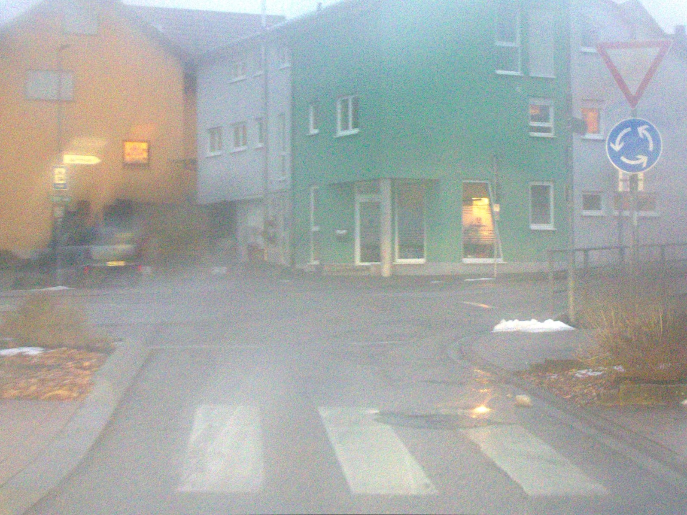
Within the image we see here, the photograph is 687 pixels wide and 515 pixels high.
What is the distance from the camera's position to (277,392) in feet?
44.9

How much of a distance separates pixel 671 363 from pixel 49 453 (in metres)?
6.09

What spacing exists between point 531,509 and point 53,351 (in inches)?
339

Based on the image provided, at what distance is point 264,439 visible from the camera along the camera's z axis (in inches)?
423

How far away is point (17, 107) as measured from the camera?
5771 cm

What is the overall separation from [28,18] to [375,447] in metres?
49.9

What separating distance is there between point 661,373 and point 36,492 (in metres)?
6.87

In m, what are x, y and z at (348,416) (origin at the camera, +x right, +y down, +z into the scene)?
(0.04, 1.30, 12.13)

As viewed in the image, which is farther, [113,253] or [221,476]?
[113,253]

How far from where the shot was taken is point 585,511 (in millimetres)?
8076

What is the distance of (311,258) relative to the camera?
47474 mm

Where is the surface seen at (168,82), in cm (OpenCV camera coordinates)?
(-715, -714, 6029)

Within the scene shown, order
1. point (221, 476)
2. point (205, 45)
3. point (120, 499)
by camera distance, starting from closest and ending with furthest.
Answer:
point (120, 499), point (221, 476), point (205, 45)

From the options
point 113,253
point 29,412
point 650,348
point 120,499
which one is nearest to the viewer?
point 120,499

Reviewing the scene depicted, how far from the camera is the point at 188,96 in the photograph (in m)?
60.5

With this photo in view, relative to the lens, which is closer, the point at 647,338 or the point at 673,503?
the point at 673,503

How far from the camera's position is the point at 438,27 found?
43.7 m

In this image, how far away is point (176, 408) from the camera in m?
12.1

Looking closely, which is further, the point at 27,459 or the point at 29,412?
the point at 29,412

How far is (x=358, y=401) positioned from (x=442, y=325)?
35.4ft

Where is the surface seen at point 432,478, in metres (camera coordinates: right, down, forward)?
(0.54, 1.33, 8.91)

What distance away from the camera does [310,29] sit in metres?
46.9

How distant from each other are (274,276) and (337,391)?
32821mm
